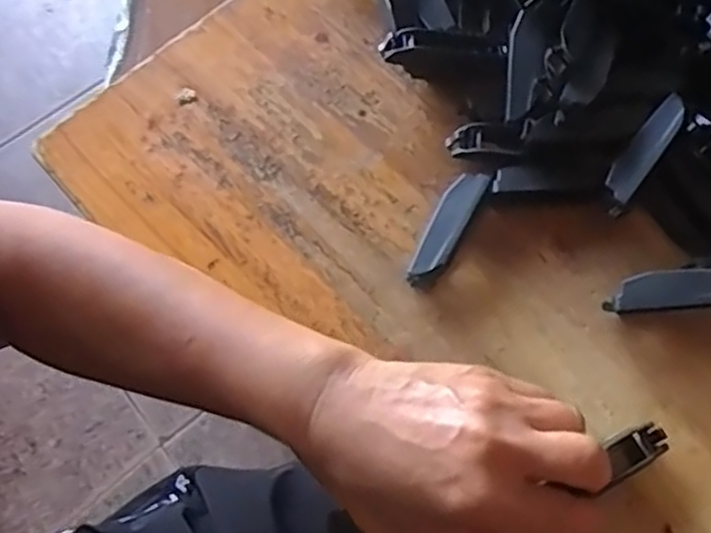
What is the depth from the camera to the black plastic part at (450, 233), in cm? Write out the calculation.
Edges: (476, 173), (415, 282)
Physical span parallel to the image plane ≈ 6.6 cm
Apparent span = √((476 - 415)² + (282 - 173)²) = 125 px
Focal length ≈ 730 px
Distance = focal length · physical span / apparent span = 730 · 6.6 / 125 = 38.5 cm
